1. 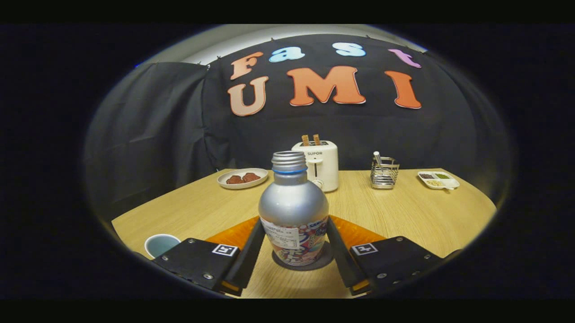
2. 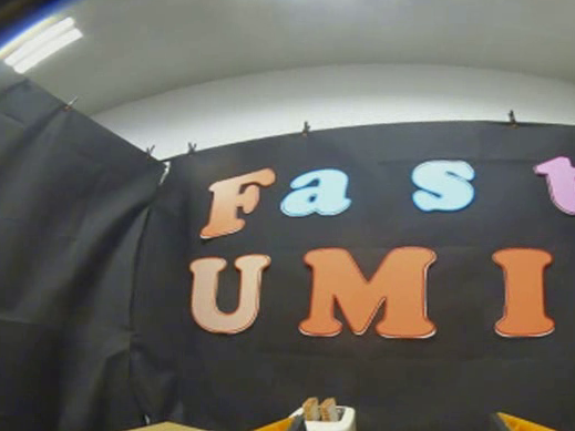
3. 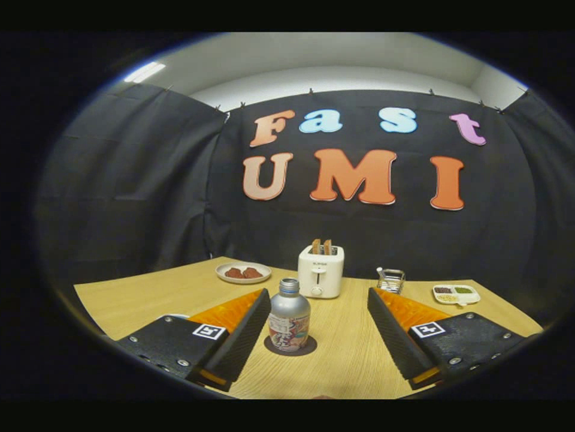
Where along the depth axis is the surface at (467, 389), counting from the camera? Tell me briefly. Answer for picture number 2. Roughly 69.4 centimeters.
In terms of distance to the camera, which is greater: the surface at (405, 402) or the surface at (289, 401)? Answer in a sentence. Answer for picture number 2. The surface at (289, 401) is the farther one.
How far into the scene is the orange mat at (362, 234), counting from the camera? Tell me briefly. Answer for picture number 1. About 9.7 centimeters.
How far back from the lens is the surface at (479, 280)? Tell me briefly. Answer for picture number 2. Close to 80.2 centimeters.
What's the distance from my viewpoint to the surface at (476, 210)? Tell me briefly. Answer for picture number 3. 54.5 centimeters.
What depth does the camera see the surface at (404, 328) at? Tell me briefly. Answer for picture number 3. Maybe 7.0 centimeters.
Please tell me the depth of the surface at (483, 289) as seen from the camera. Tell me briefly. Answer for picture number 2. Somewhere near 79.0 centimeters.
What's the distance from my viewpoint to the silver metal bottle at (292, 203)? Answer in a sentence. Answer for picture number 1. It's roughly 10.8 centimeters from the lens.
